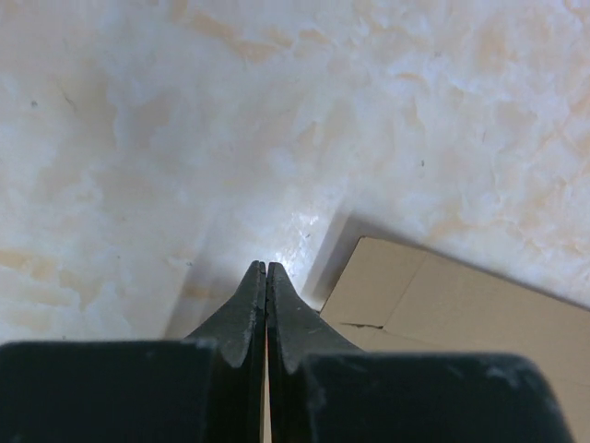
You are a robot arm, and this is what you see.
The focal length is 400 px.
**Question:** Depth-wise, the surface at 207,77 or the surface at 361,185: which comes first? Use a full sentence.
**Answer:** Depth-wise, of the surface at 207,77 and the surface at 361,185, the nearer is the surface at 207,77.

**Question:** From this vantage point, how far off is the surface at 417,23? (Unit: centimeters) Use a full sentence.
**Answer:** The surface at 417,23 is at a depth of 20.8 centimeters.

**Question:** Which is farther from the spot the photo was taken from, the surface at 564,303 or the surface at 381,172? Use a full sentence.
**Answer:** Seen from the camera, of the surface at 564,303 and the surface at 381,172 the further one is the surface at 564,303.

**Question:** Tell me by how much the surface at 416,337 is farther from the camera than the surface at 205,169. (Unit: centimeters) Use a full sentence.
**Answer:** The camera's distance to the surface at 416,337 is greater than its distance to the surface at 205,169 by 7.8 centimeters.

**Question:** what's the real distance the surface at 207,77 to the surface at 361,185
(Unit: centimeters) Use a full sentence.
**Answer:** The distance from the surface at 207,77 to the surface at 361,185 is 10.1 centimeters.

